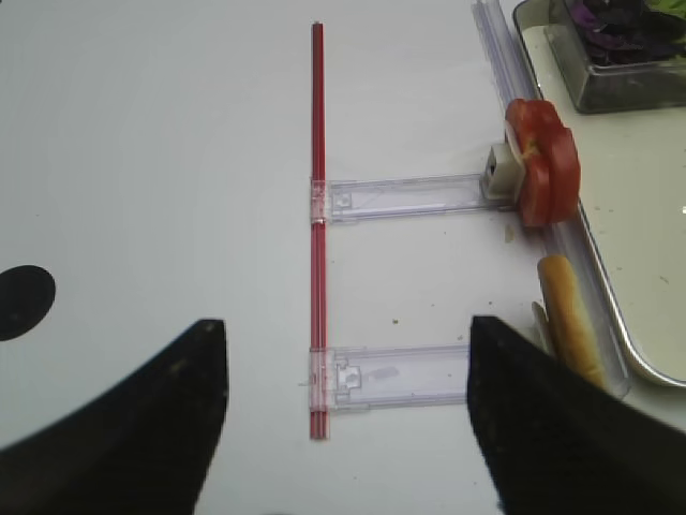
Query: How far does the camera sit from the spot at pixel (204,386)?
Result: 10.3 cm, roughly.
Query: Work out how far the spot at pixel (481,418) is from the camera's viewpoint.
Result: 10.9 cm from the camera.
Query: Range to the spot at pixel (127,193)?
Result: Maybe 43.1 cm.
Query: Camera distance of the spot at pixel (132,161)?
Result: Around 45.0 cm.
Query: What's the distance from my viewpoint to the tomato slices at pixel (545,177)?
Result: The camera is 33.3 cm from the tomato slices at pixel (545,177).
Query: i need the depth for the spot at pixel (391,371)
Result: 33.3 cm, roughly.
